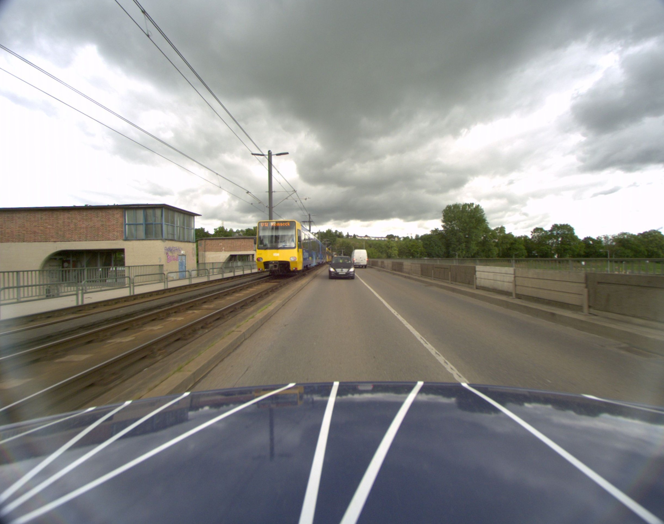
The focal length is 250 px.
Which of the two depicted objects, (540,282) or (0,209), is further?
(0,209)

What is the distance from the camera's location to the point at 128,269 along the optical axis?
58.2 ft

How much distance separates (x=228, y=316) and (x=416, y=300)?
20.9 ft

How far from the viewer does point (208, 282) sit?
17.5 meters

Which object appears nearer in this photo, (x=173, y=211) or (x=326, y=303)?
(x=326, y=303)

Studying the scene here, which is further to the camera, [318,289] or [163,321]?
[318,289]

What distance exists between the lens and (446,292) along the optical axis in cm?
1076

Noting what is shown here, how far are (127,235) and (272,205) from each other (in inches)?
405

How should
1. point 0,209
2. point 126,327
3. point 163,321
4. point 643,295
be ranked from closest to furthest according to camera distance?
1. point 643,295
2. point 126,327
3. point 163,321
4. point 0,209

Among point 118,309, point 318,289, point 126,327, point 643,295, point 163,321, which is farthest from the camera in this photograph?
point 318,289

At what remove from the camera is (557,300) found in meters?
5.79

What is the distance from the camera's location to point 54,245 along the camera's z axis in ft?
58.9

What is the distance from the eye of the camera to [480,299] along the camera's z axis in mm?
8154

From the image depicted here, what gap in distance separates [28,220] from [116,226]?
6.23 m

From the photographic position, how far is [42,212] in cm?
1792

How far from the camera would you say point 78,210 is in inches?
699

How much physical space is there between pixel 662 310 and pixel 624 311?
0.53 meters

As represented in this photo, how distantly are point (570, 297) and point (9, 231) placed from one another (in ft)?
101

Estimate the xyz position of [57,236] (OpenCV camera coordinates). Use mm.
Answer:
(-19310, -1787, 17918)

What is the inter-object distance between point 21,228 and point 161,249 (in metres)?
10.1

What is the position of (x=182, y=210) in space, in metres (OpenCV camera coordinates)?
(-11.37, -3.92, 19.20)

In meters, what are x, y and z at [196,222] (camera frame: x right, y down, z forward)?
(-11.68, -3.44, 21.72)

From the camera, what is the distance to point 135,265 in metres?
17.8
